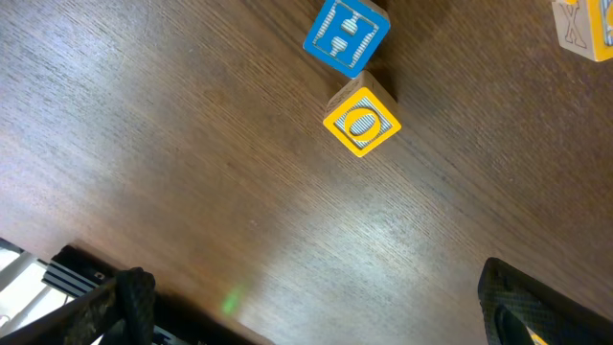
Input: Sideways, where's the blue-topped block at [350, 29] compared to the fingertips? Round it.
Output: 2 cm right to line up with the blue-topped block at [350, 29].
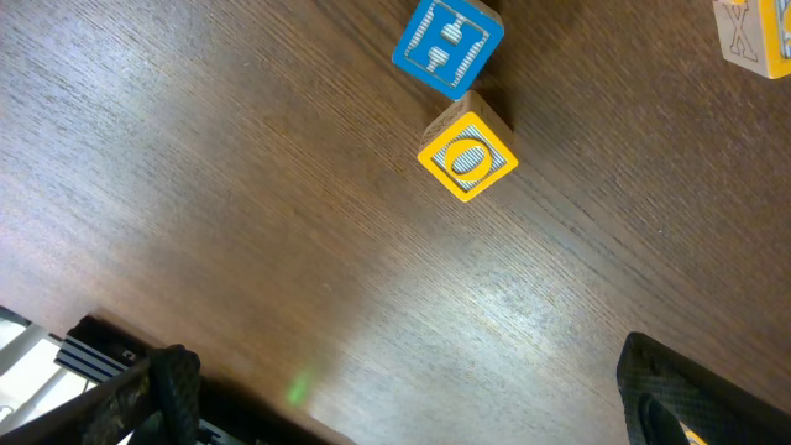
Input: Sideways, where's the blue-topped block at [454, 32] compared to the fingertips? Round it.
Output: 2 cm right to line up with the blue-topped block at [454, 32].
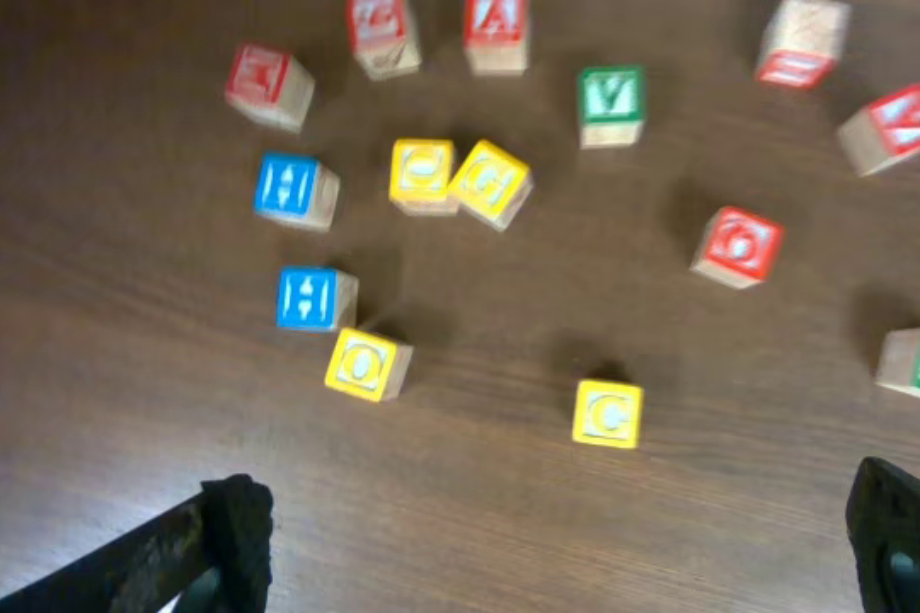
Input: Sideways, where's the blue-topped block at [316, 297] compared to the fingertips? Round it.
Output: 11 cm left to line up with the blue-topped block at [316, 297].
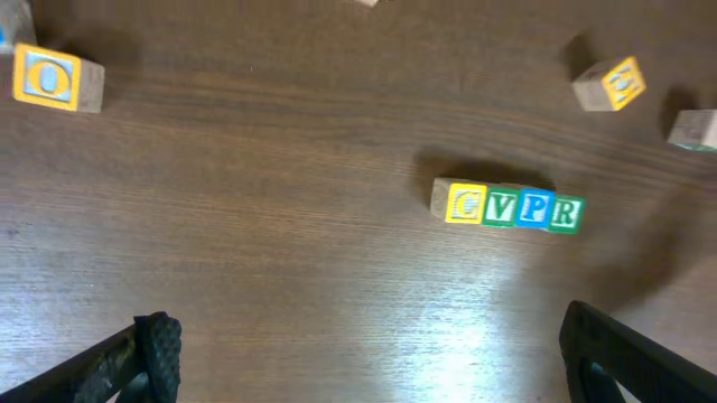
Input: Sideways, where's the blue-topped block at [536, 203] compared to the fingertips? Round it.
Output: 14 cm right to line up with the blue-topped block at [536, 203].
